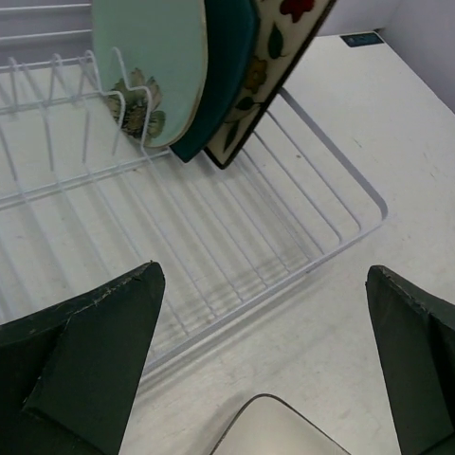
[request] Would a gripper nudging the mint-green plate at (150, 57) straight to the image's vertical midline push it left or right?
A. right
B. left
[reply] A
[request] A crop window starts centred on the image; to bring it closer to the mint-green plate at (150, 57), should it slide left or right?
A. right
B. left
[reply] B
